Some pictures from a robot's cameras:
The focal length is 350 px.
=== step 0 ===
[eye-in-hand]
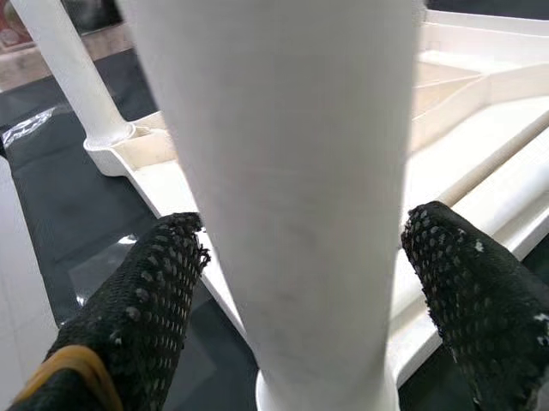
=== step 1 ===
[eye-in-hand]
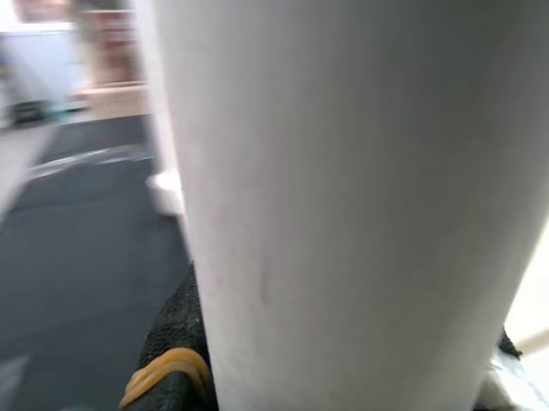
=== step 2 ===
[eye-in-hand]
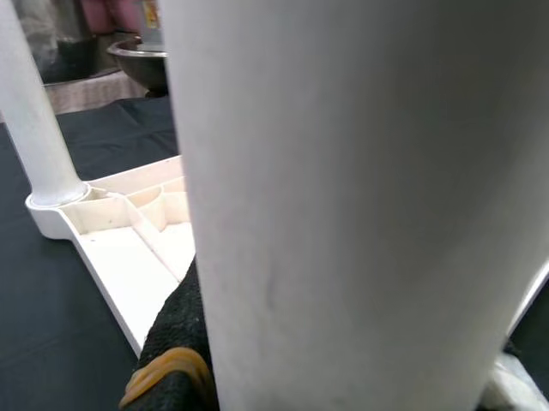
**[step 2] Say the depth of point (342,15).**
3.8 centimeters

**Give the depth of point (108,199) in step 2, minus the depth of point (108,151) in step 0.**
-4.7 centimeters

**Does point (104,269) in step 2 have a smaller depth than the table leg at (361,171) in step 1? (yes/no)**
No

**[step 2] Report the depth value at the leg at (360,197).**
4.7 centimeters

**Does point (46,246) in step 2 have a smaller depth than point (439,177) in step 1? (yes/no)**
No

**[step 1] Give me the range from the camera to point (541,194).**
4.8 centimeters

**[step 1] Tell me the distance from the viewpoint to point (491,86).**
4.0 centimeters

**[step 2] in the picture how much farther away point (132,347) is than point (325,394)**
13.1 centimeters

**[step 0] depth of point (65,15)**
26.6 centimeters

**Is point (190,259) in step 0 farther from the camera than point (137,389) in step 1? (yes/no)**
Yes

